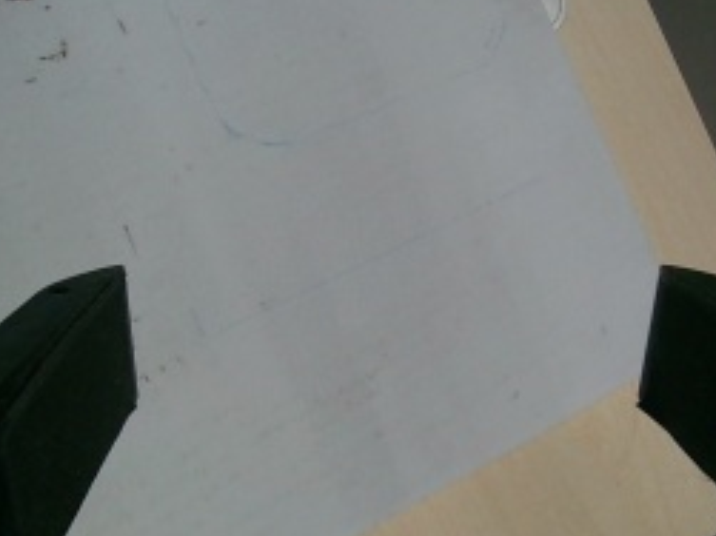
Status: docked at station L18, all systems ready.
Say the depth of pixel (452, 21). [centimetres] Roughly is fine. Reply in plain English.
The camera sees pixel (452, 21) at a depth of 35 cm.

Which one is more distant from the lens: pixel (389, 35) or pixel (668, 126)? Reply in plain English.
Comparing how far pixel (389, 35) and pixel (668, 126) are from the camera, the farther is pixel (668, 126).

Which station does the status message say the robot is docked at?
It is docked at station L18.

What's the camera depth reading for the bare sheet located at (298, 135), in centimetres? Roughly is fine. Reply in plain English.
The bare sheet located at (298, 135) sits 32 cm from the camera.

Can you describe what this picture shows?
A pale grey-white sheet with faint lines and dark marks lies on a light wooden surface, between two black gripper fingers.

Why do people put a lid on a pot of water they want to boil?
The lid keeps heat in, so the water boils sooner.

From where this photo was taken, how far away is pixel (346, 417), in centimetres? Roughly is fine. Reply in plain English.
From where the picture was taken, pixel (346, 417) is about 31 cm away.

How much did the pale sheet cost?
Can't tell from the photo

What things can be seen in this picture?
Marked pale sheet, light wooden surface, two dark gripper fingers

